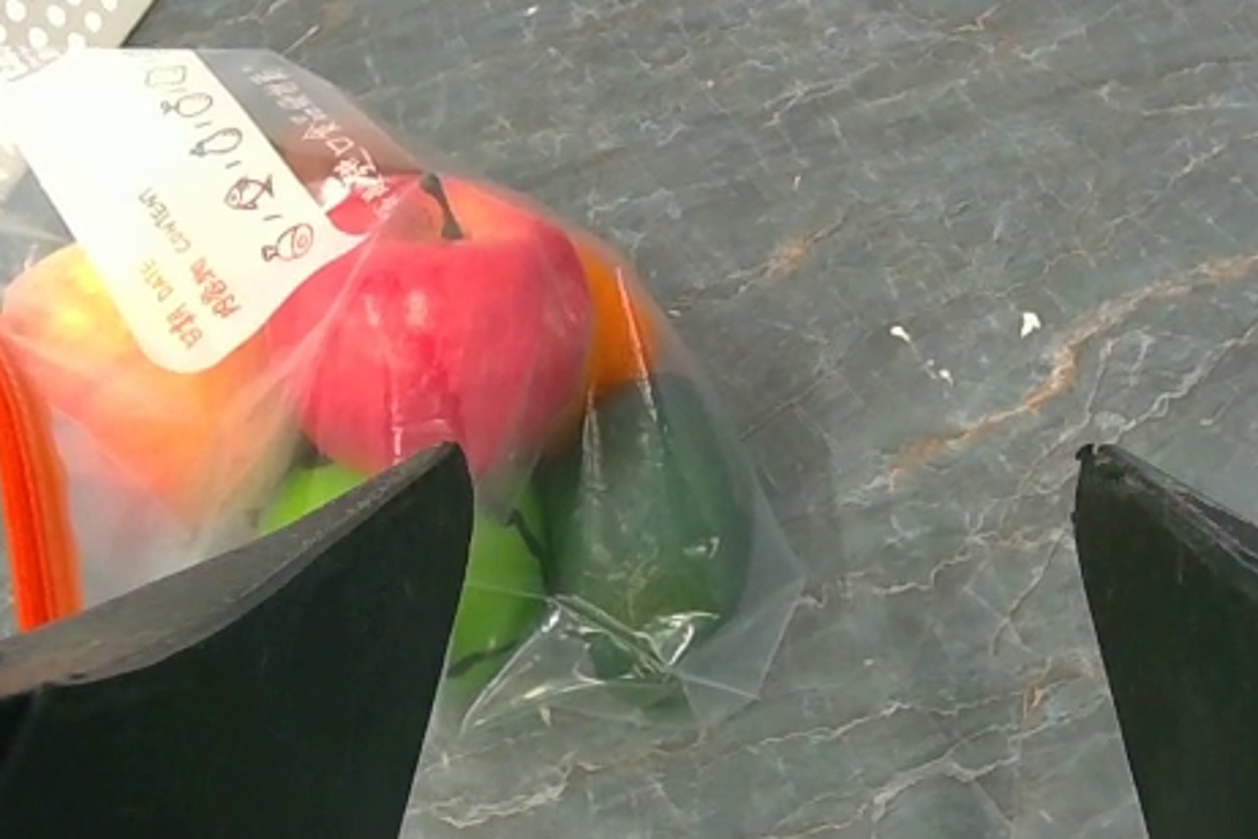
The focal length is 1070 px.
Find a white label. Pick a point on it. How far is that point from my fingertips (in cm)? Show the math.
Where the fingertips would meet: at (768, 459), depth ≈ 14.9 cm
White label: at (197, 227), depth ≈ 25.3 cm
Forward = object depth - fingertip depth = 25.3 - 14.9 = 10.4 cm
Right of the fingertips ≈ -13.8 cm
Down from the fingertips ≈ -4.3 cm
Distance = √(forward² + right² + down²) = √(10.4² + (-13.8)² + (-4.3)²) = 17.8 cm
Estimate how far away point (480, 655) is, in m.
0.310
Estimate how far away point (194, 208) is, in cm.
25.5
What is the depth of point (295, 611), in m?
0.096
